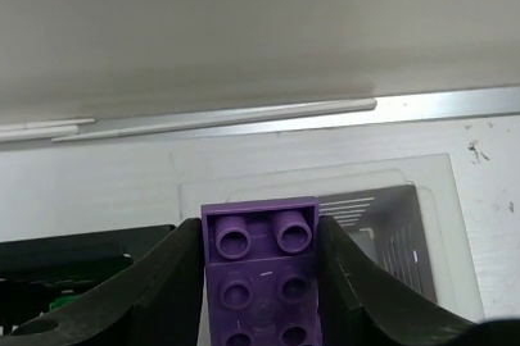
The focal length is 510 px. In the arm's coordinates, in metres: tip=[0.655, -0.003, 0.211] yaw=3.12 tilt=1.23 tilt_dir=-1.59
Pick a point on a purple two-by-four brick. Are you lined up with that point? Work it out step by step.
Purple two-by-four brick: at (258, 242)
Spot straight below the gripper: (262, 228)
Error right in the picture ≈ 0.000 m
Error up in the picture ≈ -0.007 m
Picture right, in the arm's axes = (cos(yaw), sin(yaw)) = (cos(3.12), sin(3.12)) = (-1.000, 0.022)
Picture up, in the arm's axes = (-sin(yaw), cos(yaw)) = (-0.022, -1.000)
Move = error right × picture right + error up × picture up = 0.000 × (-1.000, 0.022) + (-0.007) × (-0.022, -1.000) = (0.000, 0.007) m
New position = tip + move = (0.655, -0.003) + (0.000, 0.007) = (0.655, 0.004) m
Length of the move = √(0.000² + 0.007²) = 0.007 m
Lined up (within 0.02 m)? 0.007 < 0.02, so yes
